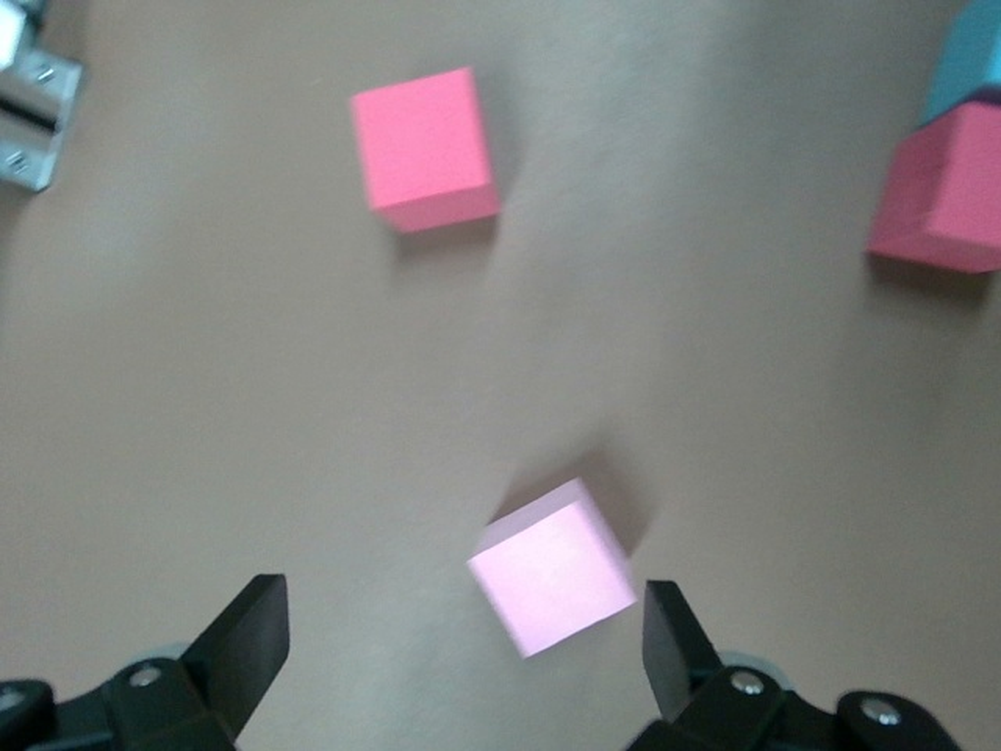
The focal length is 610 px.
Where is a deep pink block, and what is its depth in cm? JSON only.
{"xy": [940, 212], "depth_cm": 28.3}
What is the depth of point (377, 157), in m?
0.311
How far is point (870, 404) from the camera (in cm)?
34.3
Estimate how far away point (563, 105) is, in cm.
35.6
